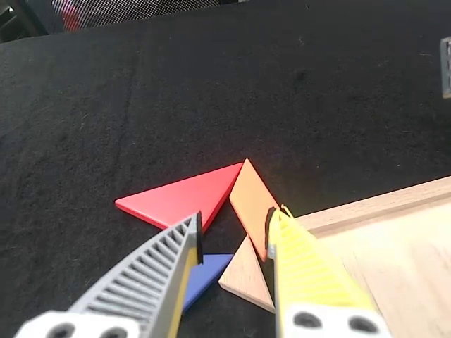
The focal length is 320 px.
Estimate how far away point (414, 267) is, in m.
0.173
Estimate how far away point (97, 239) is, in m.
0.208
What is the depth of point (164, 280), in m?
0.091
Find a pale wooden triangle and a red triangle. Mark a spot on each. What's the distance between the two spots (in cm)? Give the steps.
Pale wooden triangle: at (246, 278), depth ≈ 17.8 cm
Red triangle: at (187, 201), depth ≈ 20.9 cm
Gap in the image plane ≈ 5.4 cm
Depth gap = 20.9 − 17.8 = 3.1 cm
Straight-line distance = √(gap in the image plane² + depth gap²) = √(5.4² + 3.1²) = 6.2 cm
